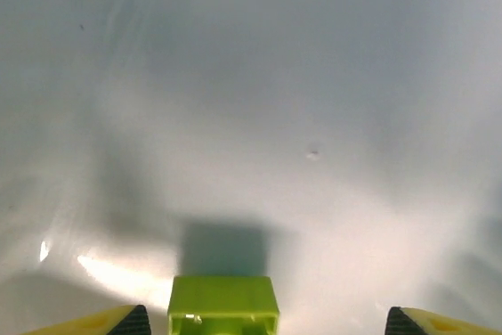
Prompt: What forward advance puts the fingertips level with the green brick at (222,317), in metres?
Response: 0.006

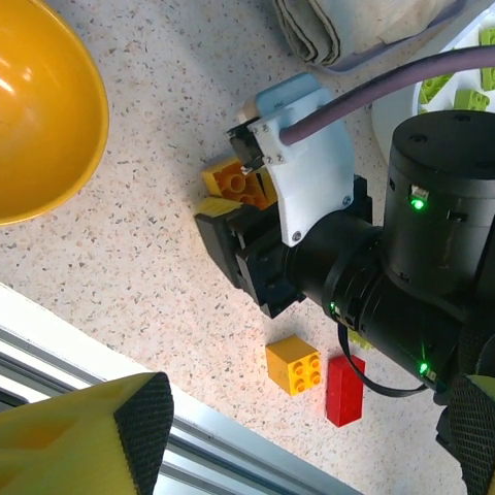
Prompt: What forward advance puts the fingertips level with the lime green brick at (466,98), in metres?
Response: 0.385

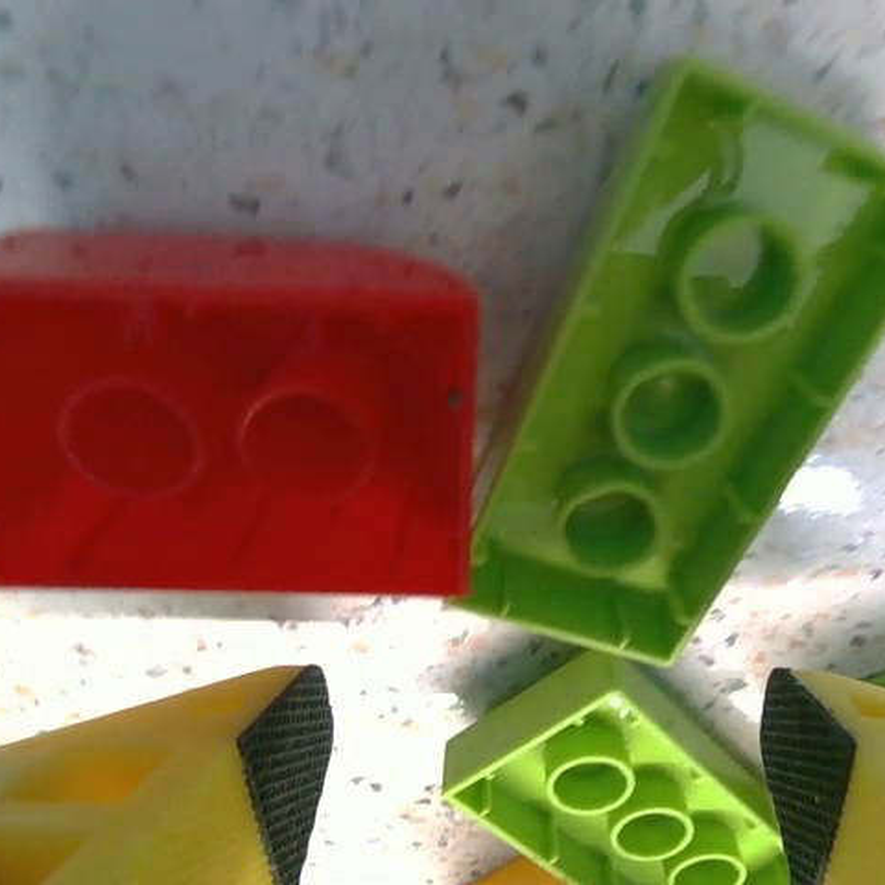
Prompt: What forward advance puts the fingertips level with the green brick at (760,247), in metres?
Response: 0.011

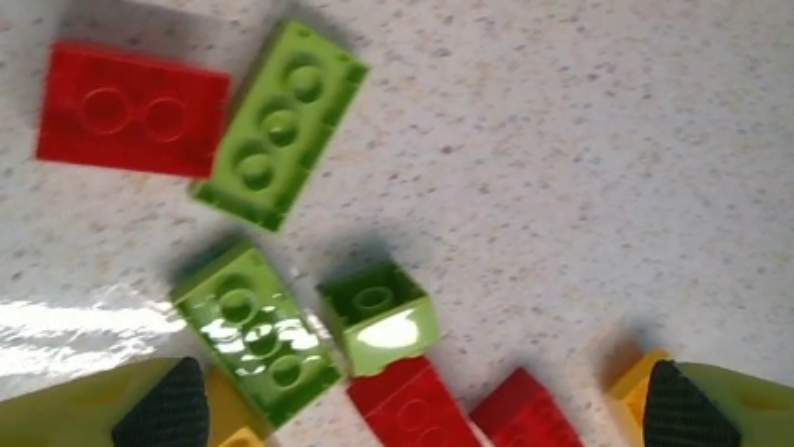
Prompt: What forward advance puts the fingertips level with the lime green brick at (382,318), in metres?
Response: 0.114

